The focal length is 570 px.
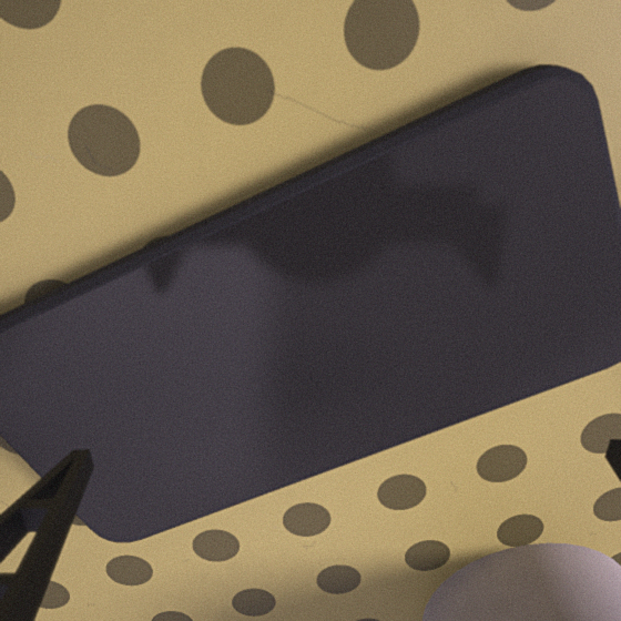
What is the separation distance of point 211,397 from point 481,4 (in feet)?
0.333

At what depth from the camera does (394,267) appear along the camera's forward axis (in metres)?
0.124

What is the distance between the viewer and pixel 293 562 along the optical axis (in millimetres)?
180

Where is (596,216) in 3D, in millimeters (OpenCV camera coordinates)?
(60, -20, 120)

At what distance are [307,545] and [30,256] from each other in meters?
0.116

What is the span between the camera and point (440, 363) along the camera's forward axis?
136mm

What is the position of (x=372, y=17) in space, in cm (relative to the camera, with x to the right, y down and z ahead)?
(1.2, -5.5, 10.8)

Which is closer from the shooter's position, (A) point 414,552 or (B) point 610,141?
(B) point 610,141

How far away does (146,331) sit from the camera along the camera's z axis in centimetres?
12.9

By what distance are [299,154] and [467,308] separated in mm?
50

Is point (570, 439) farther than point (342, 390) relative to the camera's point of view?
Yes

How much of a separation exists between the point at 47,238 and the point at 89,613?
133mm

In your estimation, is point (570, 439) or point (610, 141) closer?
point (610, 141)

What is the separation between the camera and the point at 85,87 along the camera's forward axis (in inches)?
4.41

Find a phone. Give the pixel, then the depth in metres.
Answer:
(331, 312), 0.128 metres

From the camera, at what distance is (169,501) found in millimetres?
155

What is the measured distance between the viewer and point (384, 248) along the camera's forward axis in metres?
0.122

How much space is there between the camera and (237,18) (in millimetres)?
107
